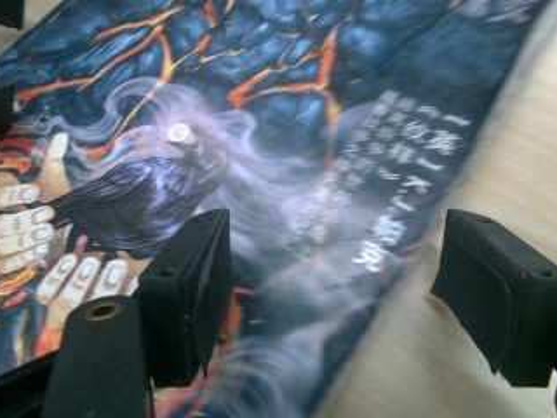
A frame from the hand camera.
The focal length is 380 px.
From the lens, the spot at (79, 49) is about 15.6 cm away.
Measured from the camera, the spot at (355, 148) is 11.9 cm away.
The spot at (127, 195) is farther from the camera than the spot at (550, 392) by 3.3 cm.
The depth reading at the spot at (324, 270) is 10.6 cm.
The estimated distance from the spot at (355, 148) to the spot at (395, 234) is 3.0 cm.
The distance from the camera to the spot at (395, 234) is 10.7 cm.
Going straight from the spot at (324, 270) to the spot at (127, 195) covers 6.8 cm.
